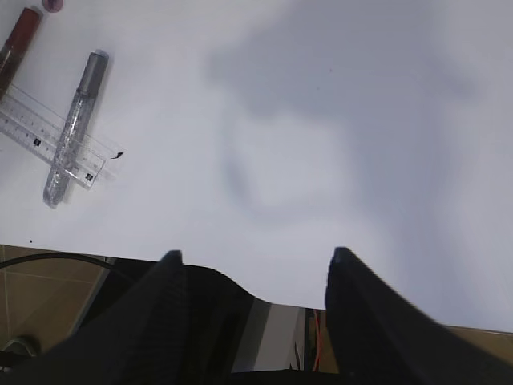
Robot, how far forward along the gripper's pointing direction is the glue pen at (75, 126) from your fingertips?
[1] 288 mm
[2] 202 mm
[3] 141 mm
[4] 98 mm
[2]
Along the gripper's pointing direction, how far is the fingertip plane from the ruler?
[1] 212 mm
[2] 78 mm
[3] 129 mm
[1]
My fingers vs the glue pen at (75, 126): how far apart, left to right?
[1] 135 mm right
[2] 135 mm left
[2]
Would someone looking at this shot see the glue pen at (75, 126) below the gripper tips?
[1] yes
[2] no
[2]
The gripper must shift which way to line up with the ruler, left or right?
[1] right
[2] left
[2]
